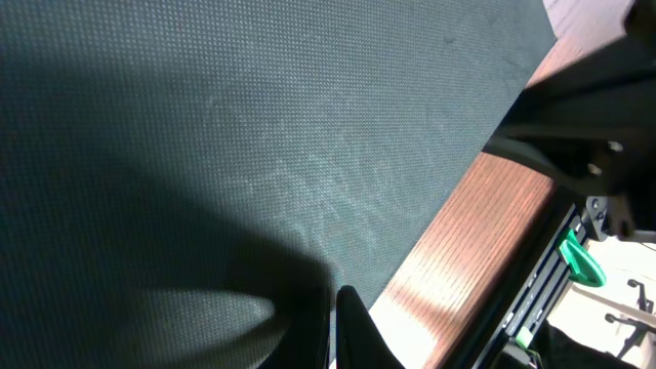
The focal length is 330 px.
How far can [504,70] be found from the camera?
119mm

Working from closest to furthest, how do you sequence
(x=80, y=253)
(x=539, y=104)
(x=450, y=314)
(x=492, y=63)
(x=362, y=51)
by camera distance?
(x=80, y=253), (x=362, y=51), (x=492, y=63), (x=539, y=104), (x=450, y=314)

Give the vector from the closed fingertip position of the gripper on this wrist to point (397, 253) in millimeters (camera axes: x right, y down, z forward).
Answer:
(22, -12, 11)

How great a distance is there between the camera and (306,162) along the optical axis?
0.277ft

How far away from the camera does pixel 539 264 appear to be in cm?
28.1

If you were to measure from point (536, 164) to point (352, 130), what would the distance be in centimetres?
12.6

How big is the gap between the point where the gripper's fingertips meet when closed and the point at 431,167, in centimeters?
5.3

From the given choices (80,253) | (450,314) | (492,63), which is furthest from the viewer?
(450,314)

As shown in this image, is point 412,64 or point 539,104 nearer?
point 412,64

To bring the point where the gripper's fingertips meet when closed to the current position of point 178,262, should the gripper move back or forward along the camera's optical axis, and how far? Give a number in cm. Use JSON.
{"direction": "back", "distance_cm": 2.4}

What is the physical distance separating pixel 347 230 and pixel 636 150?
127 mm

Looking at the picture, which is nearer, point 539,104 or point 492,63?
point 492,63

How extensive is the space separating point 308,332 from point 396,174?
53 millimetres

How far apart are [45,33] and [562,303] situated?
0.417 meters

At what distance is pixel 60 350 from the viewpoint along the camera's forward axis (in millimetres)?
63

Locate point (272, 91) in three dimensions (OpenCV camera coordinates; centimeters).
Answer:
(-1.3, -2.1, 7.7)

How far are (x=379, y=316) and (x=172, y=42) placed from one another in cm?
20.7

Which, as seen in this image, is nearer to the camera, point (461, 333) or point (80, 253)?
point (80, 253)

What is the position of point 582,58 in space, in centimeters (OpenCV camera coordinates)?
(11.0, -5.5, 14.3)

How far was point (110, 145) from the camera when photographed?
0.204ft

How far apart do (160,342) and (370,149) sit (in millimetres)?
69

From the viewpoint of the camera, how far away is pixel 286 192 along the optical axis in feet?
0.268

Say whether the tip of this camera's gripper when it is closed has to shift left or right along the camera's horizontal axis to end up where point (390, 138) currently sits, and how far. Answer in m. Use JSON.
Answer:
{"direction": "right", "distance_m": 0.018}

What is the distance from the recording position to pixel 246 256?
3.08 inches

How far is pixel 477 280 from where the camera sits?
0.273 m

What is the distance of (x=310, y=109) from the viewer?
83mm

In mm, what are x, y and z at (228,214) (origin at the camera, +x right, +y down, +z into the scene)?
(-23, 7, 75)
